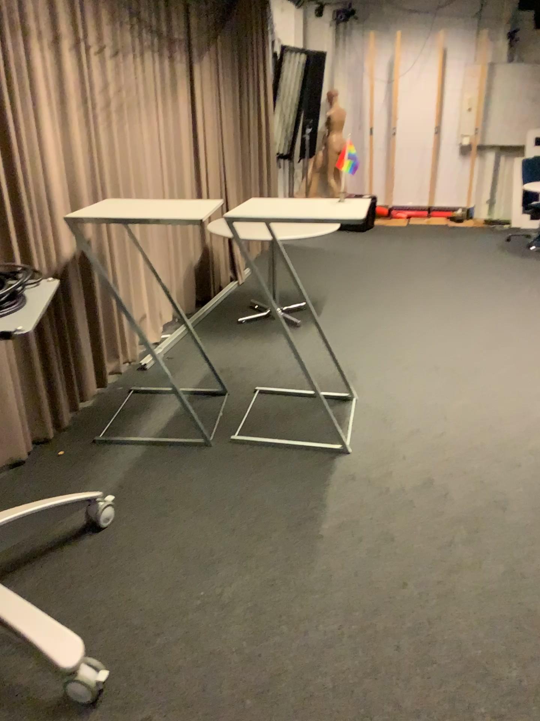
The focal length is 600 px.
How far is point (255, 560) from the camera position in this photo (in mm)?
2148

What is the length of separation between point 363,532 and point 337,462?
0.51 meters

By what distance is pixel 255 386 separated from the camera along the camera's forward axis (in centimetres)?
350

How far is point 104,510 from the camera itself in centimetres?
231

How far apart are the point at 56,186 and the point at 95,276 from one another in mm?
551

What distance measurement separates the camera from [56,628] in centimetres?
166

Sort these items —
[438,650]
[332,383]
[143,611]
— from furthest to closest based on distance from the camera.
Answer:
1. [332,383]
2. [143,611]
3. [438,650]

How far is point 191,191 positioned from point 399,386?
7.47ft

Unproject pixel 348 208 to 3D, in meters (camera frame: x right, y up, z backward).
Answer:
(0.33, 0.59, -2.45)

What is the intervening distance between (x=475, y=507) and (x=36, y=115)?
2.53m

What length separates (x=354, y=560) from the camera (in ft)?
7.04

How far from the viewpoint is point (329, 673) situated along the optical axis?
1712 mm

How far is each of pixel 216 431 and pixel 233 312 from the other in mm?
1845

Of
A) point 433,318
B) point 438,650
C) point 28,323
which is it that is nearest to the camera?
point 28,323

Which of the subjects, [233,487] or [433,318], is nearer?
[233,487]

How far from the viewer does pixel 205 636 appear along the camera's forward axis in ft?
6.04

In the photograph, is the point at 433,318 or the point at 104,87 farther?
the point at 433,318

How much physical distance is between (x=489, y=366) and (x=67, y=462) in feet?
8.34

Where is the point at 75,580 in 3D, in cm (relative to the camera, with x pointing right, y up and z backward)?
(-67, -79, -208)

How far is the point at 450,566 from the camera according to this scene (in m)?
2.11

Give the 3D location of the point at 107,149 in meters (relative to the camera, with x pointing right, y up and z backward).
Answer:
(-0.90, 1.13, -3.31)

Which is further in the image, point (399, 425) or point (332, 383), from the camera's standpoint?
point (332, 383)

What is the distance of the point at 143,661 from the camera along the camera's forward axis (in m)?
1.75
